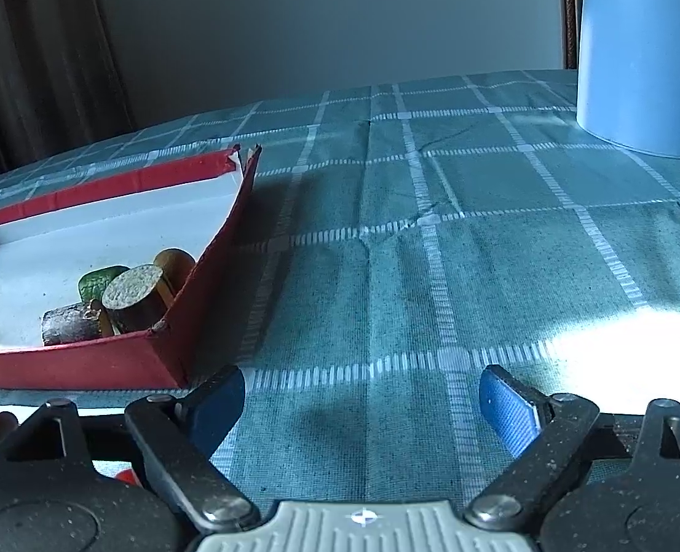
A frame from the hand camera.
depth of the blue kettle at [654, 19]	243 mm.
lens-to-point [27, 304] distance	261 mm.
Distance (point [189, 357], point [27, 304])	163 mm.
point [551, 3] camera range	770 mm.
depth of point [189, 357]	194 mm.
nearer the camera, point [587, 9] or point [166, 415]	Point [166, 415].
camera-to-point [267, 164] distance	374 mm.
